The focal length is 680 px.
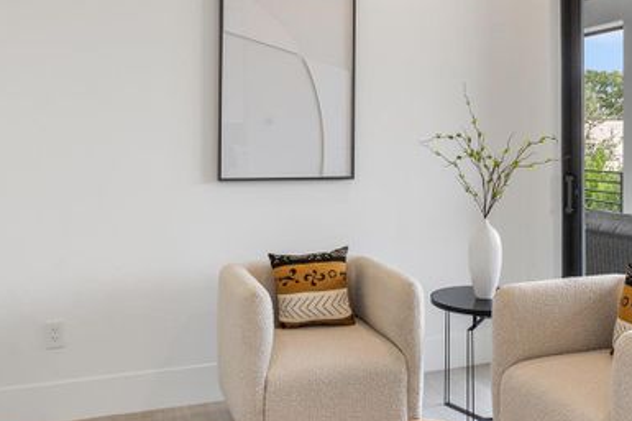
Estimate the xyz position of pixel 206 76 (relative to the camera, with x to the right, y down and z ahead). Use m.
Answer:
(-0.54, -0.68, 3.36)

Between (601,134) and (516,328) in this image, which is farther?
(601,134)

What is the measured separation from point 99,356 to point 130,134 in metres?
1.05

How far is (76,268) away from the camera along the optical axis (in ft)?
10.8

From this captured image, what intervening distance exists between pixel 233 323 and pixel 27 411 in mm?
1195

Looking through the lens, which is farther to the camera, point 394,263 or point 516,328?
point 394,263

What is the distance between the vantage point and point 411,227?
377cm

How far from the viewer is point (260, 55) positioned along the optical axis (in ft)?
11.1

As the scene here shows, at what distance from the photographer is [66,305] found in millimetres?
3295

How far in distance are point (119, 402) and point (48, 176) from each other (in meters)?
1.11

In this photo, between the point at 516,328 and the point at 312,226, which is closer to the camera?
the point at 516,328

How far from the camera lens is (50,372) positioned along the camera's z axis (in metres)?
3.31

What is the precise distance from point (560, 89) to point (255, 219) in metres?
1.82

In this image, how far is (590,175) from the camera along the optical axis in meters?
3.54

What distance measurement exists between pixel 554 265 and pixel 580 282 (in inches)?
45.0

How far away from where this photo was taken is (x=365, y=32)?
356cm

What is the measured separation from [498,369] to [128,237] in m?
1.81

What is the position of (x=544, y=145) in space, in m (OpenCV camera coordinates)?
(1.31, -0.38, 3.74)

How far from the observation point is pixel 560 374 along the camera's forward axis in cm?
238

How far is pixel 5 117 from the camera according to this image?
10.3 ft

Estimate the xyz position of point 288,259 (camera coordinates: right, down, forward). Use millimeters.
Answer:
(-116, 207, 3167)
